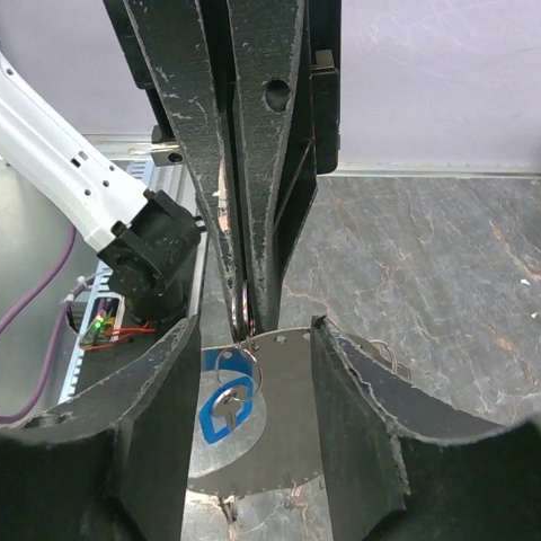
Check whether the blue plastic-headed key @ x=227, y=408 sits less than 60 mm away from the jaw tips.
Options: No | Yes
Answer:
Yes
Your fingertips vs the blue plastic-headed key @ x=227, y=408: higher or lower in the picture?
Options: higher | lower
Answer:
higher
